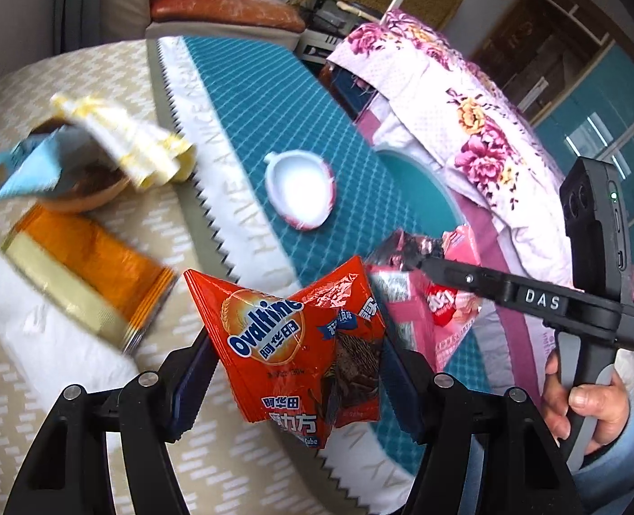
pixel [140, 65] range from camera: 23 centimeters.
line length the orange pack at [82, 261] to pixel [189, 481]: 14 centimeters.
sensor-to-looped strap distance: Looped strap not found.
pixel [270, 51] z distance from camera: 37 centimeters.
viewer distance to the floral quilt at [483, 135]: 46 centimeters.
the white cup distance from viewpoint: 22 centimeters.
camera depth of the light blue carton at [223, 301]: Not found.
